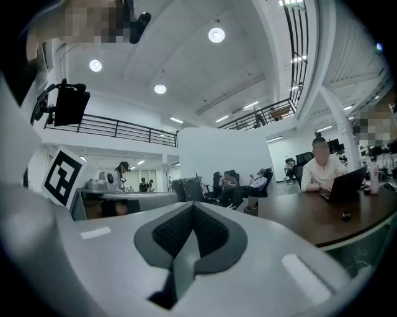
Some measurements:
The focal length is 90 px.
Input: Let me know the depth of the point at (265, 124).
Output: 397 cm
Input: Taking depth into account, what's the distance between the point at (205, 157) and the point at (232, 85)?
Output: 507 cm
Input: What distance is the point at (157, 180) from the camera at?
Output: 794 cm
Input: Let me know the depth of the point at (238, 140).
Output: 301 cm
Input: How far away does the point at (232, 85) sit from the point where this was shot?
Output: 493 cm
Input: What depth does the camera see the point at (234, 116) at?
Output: 731 cm
